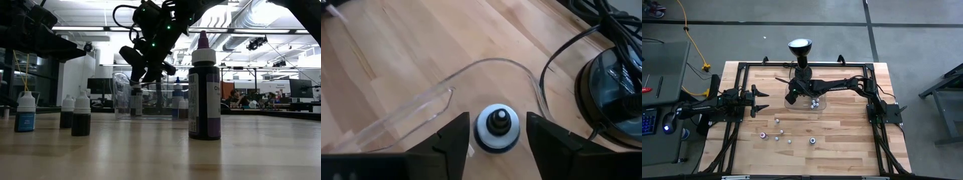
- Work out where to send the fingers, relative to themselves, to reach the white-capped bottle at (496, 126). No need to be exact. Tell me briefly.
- Roughly 0 centimetres left, 0 centimetres down and 1 centimetre back.
